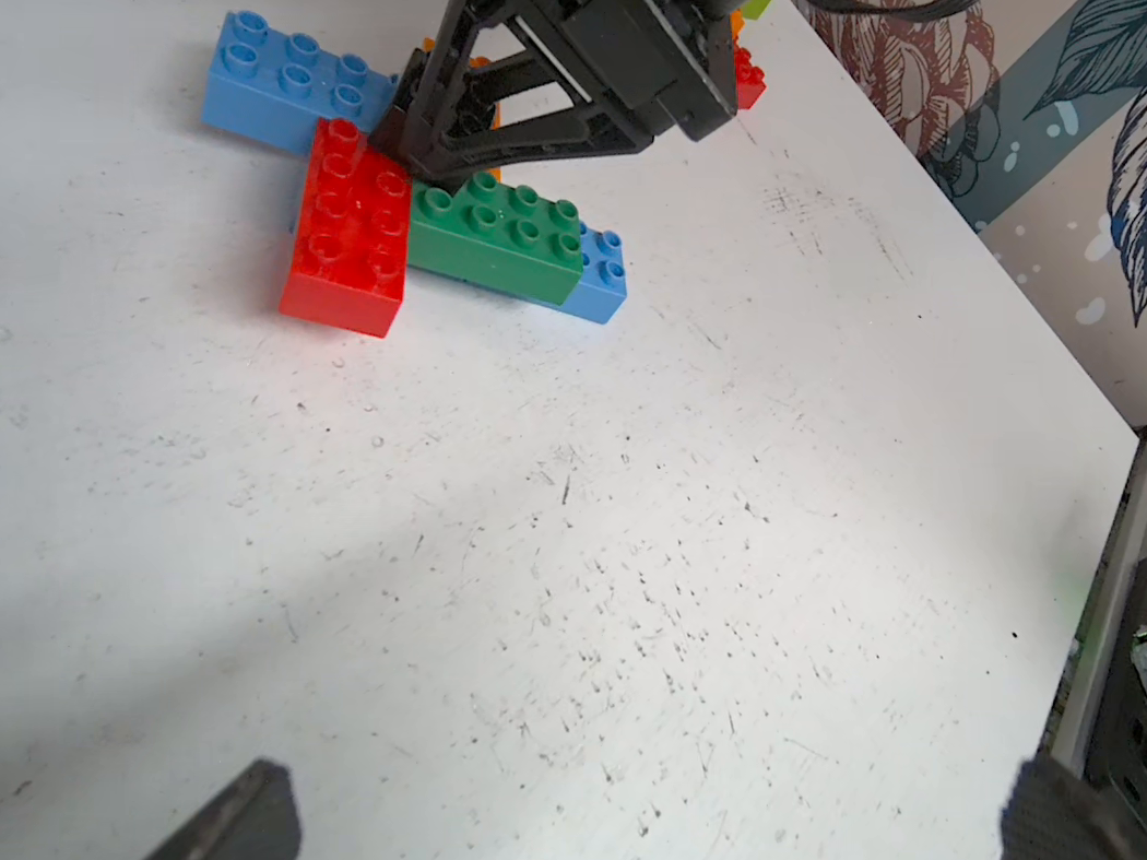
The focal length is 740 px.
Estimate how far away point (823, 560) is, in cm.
32.2
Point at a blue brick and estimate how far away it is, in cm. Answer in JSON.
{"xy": [285, 85], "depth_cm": 23.4}
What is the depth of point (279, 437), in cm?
21.9
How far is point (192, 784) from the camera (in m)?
0.17
